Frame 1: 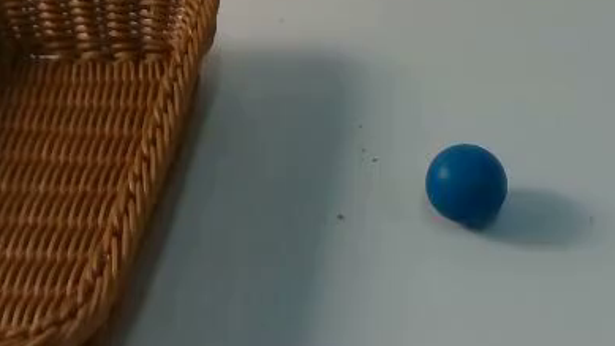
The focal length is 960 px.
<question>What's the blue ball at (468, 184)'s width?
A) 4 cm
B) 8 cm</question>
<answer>A</answer>
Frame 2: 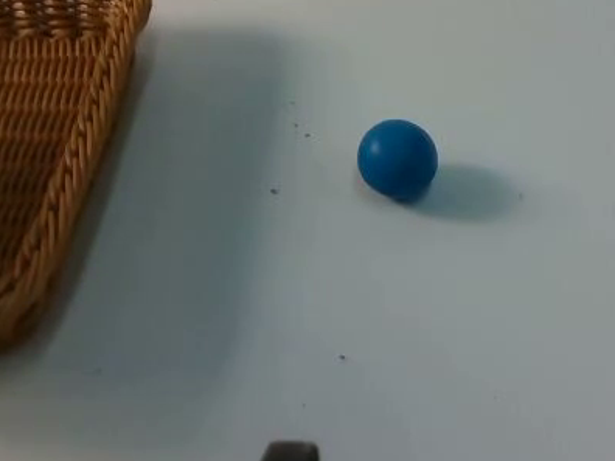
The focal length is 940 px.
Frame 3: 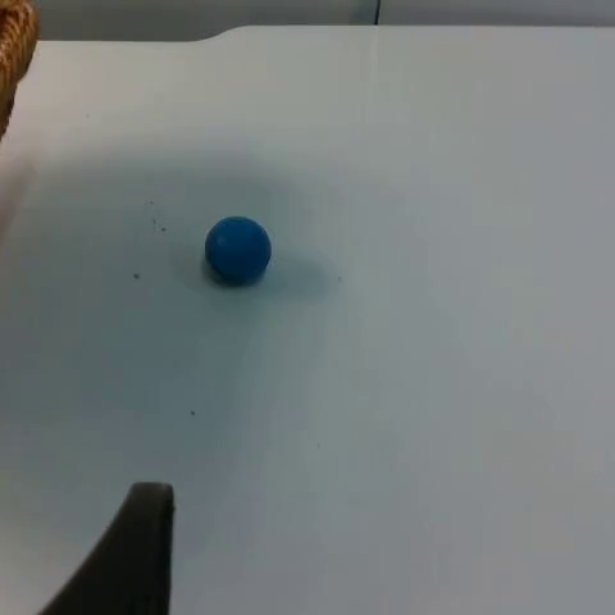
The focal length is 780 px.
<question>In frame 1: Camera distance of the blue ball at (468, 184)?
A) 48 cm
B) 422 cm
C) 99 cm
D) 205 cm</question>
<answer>A</answer>
